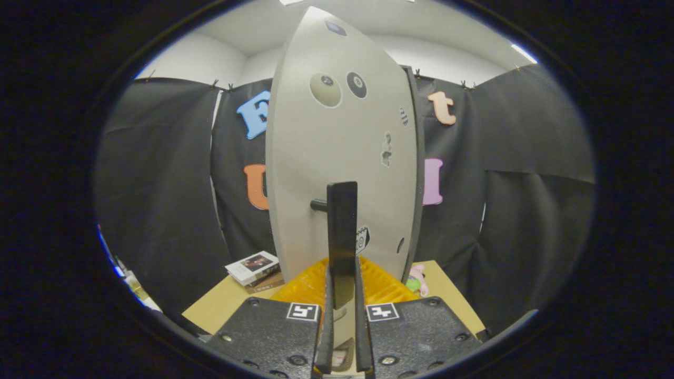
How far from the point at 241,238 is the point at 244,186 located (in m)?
0.411

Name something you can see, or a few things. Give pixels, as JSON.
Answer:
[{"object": "grey cabinet door", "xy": [337, 147]}, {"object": "table", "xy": [221, 308]}]

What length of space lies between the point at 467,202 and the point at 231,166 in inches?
62.87

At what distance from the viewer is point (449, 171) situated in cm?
92.5

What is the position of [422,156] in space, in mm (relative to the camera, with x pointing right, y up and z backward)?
(198, 112, -383)

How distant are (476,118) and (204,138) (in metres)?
1.912

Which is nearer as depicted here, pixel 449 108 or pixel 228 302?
pixel 228 302

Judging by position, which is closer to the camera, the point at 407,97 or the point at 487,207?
the point at 407,97

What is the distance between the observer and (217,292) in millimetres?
530

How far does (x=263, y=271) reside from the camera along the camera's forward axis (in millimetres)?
656

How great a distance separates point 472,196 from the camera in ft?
3.051

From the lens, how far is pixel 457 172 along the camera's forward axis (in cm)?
92.3

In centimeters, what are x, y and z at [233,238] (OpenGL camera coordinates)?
(-76.9, -34.0, -101.5)

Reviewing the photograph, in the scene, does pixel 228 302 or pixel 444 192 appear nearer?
pixel 228 302

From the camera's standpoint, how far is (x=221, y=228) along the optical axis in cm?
101.5

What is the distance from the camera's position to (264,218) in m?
0.971

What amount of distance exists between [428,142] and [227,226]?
1.464 meters

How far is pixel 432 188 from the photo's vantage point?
0.947 metres
